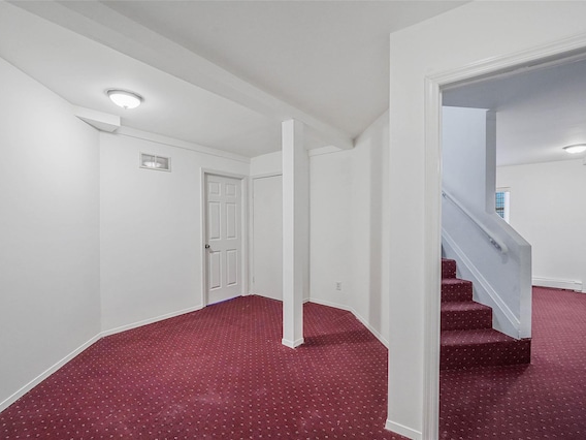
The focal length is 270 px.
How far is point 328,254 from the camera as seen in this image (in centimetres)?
401

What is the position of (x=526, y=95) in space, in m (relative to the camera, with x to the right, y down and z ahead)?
(2.13, -1.13, 2.44)

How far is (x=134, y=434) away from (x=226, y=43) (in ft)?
7.92

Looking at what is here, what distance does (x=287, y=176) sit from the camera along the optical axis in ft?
8.92

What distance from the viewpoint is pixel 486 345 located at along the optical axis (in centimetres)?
232

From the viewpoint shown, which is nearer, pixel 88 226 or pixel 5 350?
pixel 5 350

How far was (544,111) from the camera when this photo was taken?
2.77 meters

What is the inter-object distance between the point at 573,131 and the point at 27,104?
567 cm

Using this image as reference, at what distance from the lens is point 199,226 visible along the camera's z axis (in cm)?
392

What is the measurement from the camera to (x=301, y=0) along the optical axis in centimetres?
138

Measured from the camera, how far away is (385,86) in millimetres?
2242

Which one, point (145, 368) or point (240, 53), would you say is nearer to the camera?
point (240, 53)

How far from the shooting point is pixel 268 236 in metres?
4.52

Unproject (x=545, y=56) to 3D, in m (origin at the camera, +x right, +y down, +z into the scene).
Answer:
(1.13, -0.73, 1.20)

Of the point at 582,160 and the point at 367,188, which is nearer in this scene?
the point at 367,188

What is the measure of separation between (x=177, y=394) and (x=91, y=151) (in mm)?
2469

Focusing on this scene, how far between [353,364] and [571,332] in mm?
2610

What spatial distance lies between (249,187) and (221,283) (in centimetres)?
164

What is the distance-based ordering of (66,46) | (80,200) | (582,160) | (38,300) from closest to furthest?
(66,46), (38,300), (80,200), (582,160)

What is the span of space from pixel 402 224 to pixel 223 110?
6.74ft

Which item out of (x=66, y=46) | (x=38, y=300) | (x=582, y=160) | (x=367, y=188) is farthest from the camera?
(x=582, y=160)

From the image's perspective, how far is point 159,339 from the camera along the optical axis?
292 centimetres

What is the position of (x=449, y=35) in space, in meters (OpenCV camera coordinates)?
(0.82, -0.97, 1.41)
